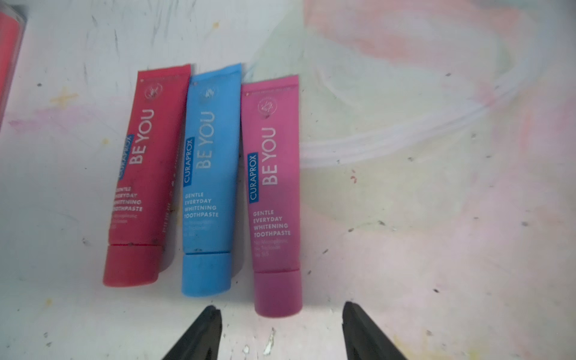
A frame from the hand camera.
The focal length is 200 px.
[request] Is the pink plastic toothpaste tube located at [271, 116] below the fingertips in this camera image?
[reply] No
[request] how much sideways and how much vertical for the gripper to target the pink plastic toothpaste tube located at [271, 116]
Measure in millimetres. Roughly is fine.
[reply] Left: 8 millimeters / up: 68 millimeters
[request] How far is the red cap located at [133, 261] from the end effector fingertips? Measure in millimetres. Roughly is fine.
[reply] Roughly 93 millimeters
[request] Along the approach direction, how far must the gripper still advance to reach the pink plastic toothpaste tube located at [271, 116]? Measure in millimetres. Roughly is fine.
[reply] Roughly 85 millimeters
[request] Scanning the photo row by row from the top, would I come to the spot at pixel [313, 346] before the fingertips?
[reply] No
